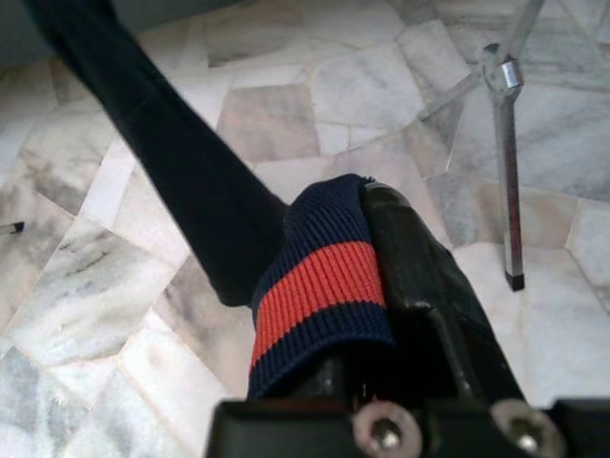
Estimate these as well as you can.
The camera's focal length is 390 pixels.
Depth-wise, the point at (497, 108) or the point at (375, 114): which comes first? I'd say the point at (497, 108).
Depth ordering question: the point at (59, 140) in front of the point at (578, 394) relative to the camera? no
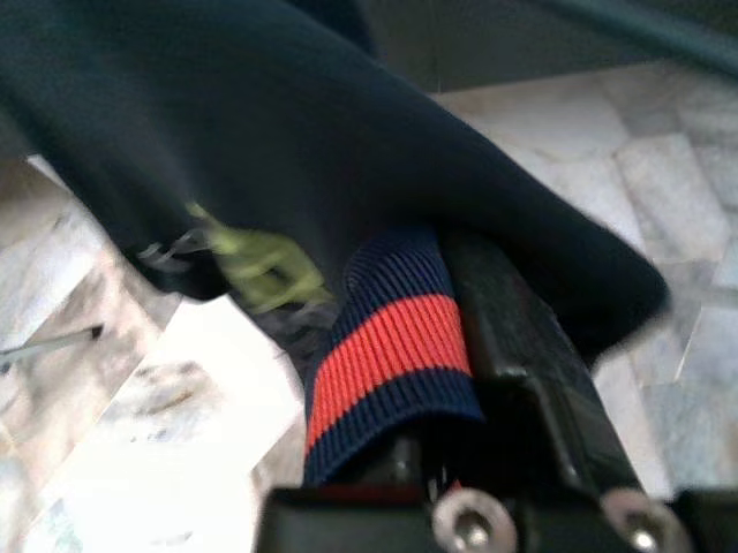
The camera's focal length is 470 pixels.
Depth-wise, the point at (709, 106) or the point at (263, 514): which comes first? I'd say the point at (263, 514).
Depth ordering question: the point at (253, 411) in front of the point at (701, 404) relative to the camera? no
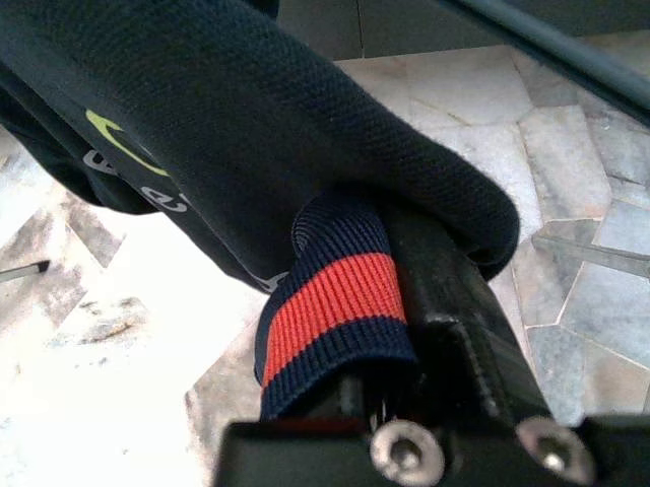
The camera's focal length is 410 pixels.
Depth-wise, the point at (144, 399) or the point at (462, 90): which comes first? I'd say the point at (144, 399).
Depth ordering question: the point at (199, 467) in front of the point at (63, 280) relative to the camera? yes
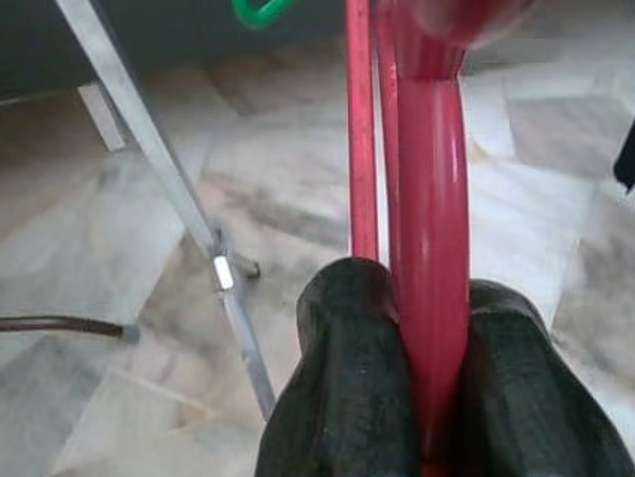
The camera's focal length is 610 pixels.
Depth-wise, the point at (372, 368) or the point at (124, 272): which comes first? I'd say the point at (372, 368).
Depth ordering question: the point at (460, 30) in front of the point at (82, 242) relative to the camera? yes
